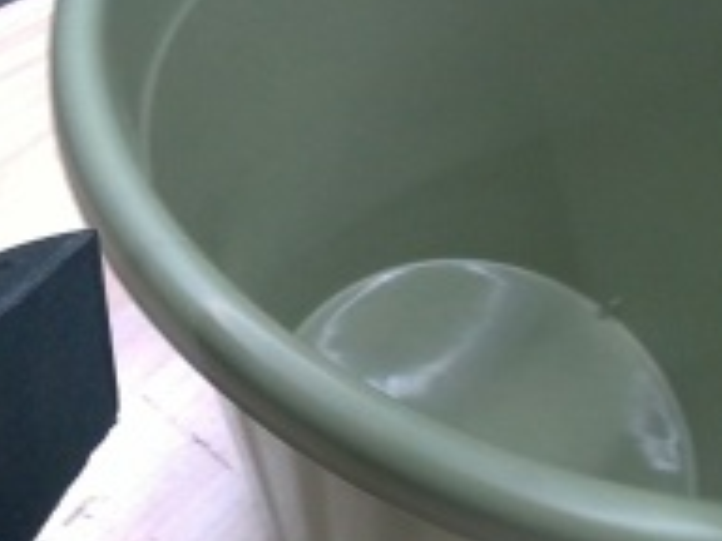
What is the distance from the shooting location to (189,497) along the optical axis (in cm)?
29.7

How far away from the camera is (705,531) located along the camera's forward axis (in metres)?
0.089

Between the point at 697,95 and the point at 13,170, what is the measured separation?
298mm

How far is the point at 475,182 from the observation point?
26.0 centimetres

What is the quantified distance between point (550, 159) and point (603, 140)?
17mm

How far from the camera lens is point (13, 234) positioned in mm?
362

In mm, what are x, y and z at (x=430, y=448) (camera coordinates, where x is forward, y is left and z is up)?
(94, -8, -20)

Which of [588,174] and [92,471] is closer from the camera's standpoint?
[588,174]

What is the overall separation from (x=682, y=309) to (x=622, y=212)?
1.40 inches

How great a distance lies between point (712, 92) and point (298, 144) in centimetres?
12.1

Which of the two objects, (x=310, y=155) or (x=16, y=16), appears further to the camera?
(x=16, y=16)

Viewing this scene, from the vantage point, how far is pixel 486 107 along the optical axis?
248 mm

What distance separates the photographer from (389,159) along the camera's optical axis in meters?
0.250

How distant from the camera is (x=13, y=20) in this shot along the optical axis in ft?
1.466

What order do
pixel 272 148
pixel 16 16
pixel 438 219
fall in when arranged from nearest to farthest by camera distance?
pixel 272 148
pixel 438 219
pixel 16 16

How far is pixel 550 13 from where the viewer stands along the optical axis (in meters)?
0.234

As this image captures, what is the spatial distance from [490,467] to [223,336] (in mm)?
35

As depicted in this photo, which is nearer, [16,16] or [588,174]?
[588,174]

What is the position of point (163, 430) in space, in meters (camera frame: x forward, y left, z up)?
(0.311, 0.071, -0.058)

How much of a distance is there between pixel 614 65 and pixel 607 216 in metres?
0.048

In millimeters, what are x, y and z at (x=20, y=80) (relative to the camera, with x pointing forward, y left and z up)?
(419, 170, 96)

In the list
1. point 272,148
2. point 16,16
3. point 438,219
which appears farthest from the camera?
point 16,16

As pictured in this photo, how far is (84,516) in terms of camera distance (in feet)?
0.955
